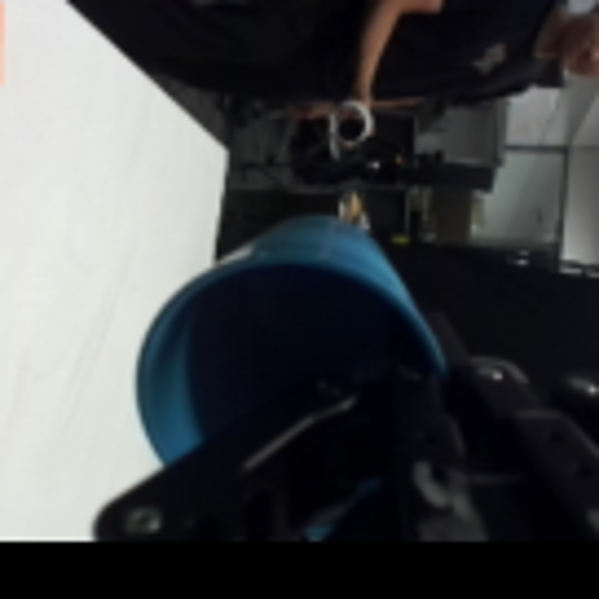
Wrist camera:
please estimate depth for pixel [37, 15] 43.3 cm.
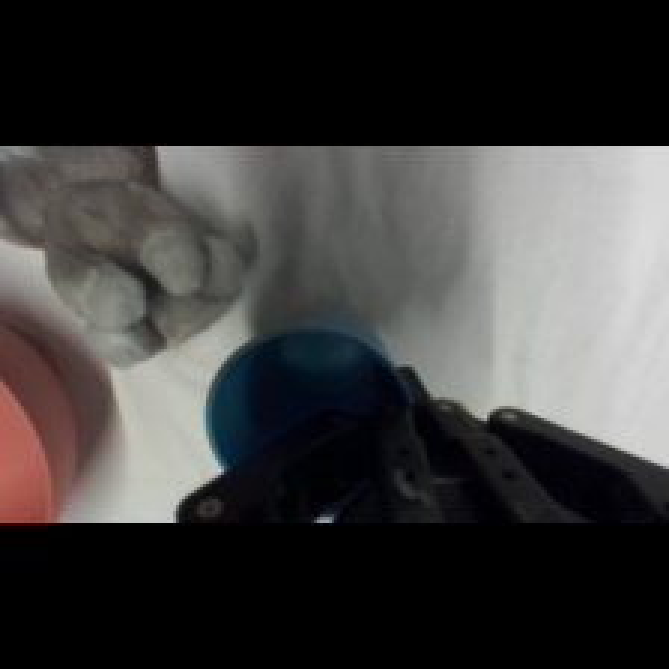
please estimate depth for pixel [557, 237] 21.0 cm.
